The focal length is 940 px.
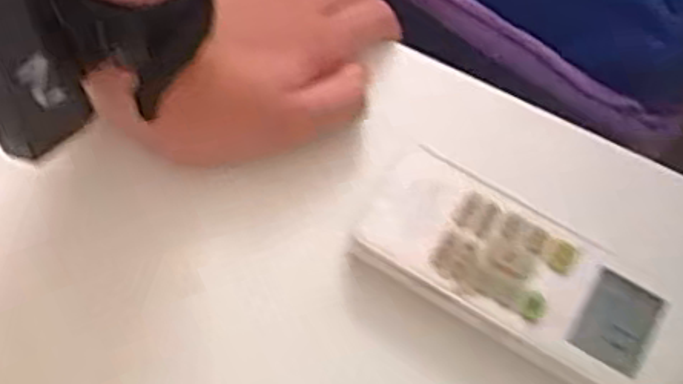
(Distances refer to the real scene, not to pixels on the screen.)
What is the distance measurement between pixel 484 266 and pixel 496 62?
143mm

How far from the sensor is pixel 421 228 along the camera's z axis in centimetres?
37.2

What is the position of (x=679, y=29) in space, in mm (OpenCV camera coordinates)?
(163, -79, 473)

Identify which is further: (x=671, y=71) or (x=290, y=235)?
(x=671, y=71)

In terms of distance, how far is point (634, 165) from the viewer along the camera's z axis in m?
0.43

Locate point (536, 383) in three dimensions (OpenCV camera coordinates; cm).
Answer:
(7.1, 7.0, 36.0)

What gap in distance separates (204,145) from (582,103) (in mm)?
200

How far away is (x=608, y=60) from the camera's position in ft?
1.52

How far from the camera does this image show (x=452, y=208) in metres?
0.38

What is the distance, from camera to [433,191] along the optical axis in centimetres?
38.3

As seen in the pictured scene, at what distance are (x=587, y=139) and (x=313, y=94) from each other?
0.13m

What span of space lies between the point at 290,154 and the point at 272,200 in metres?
0.02

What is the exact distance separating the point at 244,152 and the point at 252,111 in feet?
0.06

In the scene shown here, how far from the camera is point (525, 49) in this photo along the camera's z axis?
0.47 meters

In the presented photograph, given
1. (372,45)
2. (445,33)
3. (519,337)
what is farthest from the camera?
(445,33)

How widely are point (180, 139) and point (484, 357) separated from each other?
147 mm

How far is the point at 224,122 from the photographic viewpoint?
1.243 ft

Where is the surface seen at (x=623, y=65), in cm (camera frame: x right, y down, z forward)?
(13.5, -6.1, 46.4)

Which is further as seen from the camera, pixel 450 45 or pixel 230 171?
pixel 450 45

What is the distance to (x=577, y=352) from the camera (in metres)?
0.35

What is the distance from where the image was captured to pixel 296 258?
0.38m

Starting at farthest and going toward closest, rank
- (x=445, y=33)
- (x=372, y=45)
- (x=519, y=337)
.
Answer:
(x=445, y=33) → (x=372, y=45) → (x=519, y=337)

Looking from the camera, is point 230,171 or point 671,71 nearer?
point 230,171
